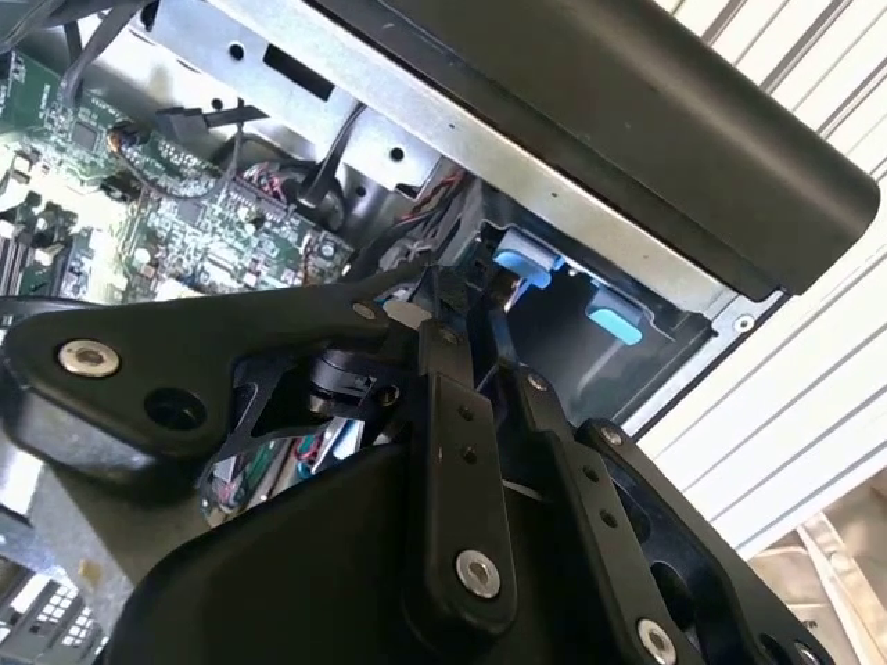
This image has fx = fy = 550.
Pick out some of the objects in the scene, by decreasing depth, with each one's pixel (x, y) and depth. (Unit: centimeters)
- green circuit board: [239, 237], 29.5 cm
- black cable: [223, 153], 27.8 cm
- black cable: [223, 180], 27.5 cm
- black cable: [221, 118], 24.2 cm
- black cable: [320, 179], 19.8 cm
- black cable: [72, 36], 15.8 cm
- blue plastic latch: [607, 309], 15.0 cm
- blue plastic latch: [531, 261], 14.6 cm

